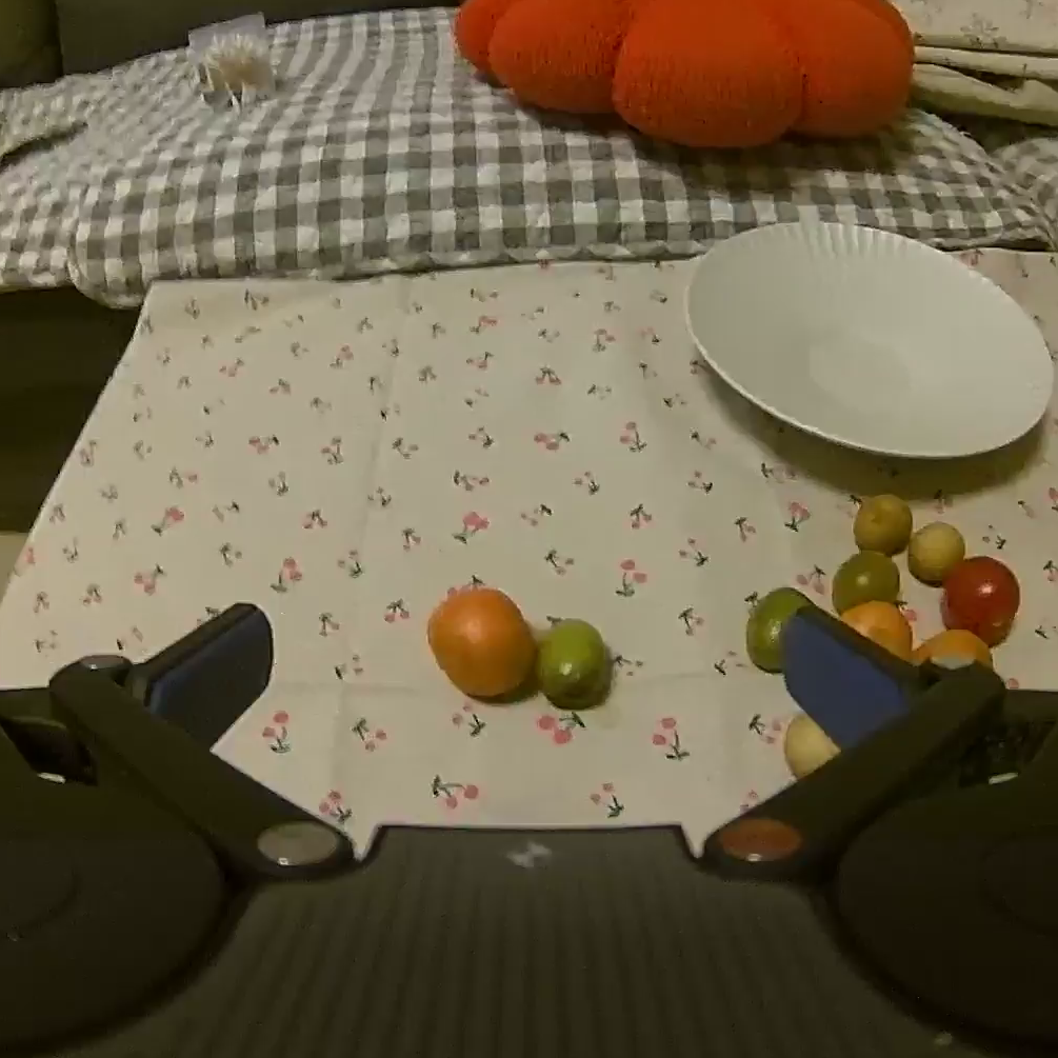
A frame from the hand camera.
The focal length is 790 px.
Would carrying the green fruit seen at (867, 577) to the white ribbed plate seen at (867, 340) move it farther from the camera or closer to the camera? farther
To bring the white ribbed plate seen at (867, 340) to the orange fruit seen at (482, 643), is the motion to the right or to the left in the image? left
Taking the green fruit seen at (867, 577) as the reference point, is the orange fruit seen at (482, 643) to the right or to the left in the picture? left
